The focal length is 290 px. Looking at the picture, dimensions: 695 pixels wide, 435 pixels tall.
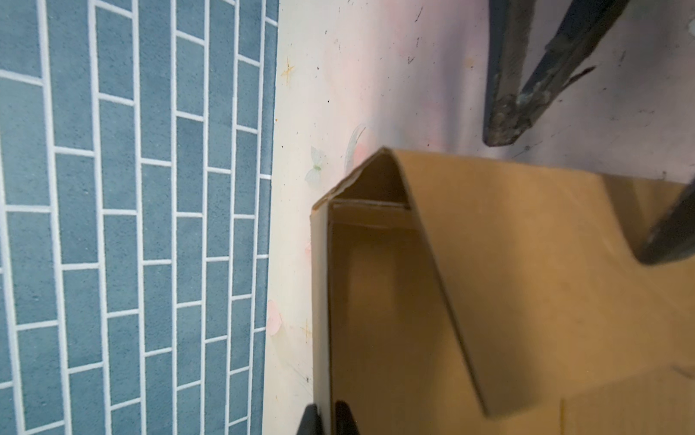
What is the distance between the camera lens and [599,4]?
83 mm

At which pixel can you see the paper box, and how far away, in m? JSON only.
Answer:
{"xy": [504, 279], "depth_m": 0.071}

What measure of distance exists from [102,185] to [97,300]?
0.437 feet

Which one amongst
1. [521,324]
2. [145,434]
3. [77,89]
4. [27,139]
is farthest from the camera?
[145,434]

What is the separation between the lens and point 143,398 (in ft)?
1.217

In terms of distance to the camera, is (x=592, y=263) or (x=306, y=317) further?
(x=306, y=317)

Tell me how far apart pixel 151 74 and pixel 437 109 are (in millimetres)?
350

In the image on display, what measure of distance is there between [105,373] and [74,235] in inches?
6.83

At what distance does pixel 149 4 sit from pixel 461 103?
1.265ft

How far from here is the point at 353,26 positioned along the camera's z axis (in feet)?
1.060

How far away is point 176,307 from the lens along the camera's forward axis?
39.5 cm

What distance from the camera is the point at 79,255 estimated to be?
32.0cm

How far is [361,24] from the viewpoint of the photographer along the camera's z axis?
12.34 inches

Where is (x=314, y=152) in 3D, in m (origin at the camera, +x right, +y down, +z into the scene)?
(-0.043, -0.072, 0.367)

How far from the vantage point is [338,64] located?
33.9cm

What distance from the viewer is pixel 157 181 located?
37.3 cm

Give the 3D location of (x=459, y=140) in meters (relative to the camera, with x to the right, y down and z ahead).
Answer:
(0.081, -0.051, 0.228)

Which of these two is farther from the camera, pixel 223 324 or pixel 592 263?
pixel 223 324
